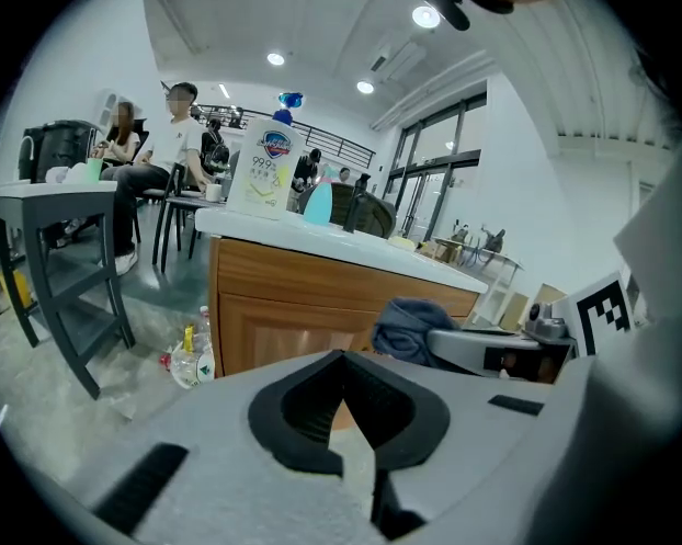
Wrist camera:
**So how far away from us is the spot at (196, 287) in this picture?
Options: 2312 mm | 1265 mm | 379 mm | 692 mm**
692 mm

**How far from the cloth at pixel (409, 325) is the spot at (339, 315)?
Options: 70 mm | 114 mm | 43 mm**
114 mm

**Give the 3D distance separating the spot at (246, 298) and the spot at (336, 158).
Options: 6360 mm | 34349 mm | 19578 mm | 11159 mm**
6360 mm

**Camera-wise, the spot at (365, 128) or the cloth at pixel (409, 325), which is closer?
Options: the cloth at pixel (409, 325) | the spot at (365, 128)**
the cloth at pixel (409, 325)

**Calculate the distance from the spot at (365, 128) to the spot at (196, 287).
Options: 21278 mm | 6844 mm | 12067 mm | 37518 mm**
6844 mm

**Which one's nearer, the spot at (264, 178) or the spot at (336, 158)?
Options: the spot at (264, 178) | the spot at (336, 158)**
the spot at (264, 178)

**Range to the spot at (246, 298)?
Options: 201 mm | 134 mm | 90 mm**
201 mm

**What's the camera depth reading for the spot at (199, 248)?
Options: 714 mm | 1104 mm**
1104 mm

